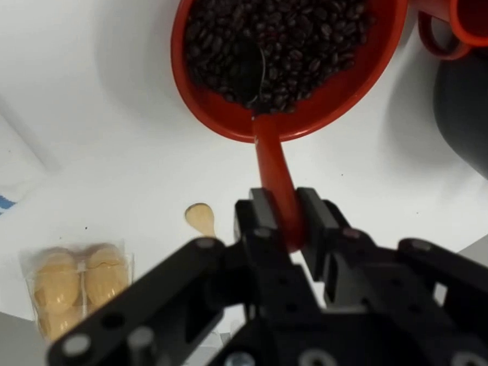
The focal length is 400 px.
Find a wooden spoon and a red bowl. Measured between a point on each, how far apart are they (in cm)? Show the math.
Wooden spoon: at (199, 215), depth ≈ 42.5 cm
Red bowl: at (221, 114), depth ≈ 29.3 cm
Gap in the image plane ≈ 9.1 cm
Depth gap = 42.5 - 29.3 = 13.2 cm
Straight-line distance = √(gap in the image plane² + depth gap²) = √(9.1² + 13.2²) = 16.0 cm
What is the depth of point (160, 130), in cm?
35.1
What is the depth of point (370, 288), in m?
0.096
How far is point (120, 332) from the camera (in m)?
0.088
